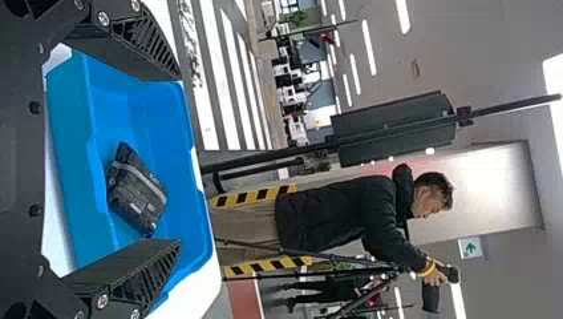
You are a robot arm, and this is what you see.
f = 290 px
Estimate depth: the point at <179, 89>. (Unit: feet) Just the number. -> 1.7
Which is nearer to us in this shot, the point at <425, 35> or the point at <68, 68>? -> point at <68, 68>
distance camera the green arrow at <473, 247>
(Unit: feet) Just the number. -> 10.8
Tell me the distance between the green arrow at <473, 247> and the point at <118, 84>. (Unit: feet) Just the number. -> 12.9
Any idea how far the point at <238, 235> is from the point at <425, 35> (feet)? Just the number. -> 11.5
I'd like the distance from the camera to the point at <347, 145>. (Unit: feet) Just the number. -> 5.8
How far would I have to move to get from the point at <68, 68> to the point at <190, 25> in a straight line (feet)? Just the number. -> 10.0
